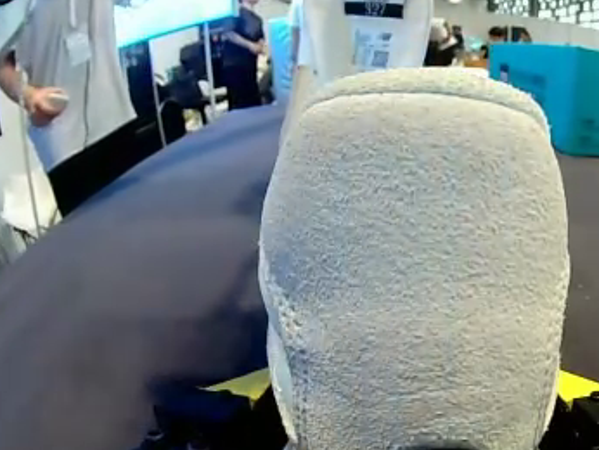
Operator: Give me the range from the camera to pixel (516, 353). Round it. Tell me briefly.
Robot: The camera is separated from pixel (516, 353) by 2 inches.
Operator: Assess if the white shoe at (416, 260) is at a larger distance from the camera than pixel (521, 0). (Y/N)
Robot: N
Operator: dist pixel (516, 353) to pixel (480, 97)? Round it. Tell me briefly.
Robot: As the crow flies, pixel (516, 353) to pixel (480, 97) is 2 inches.
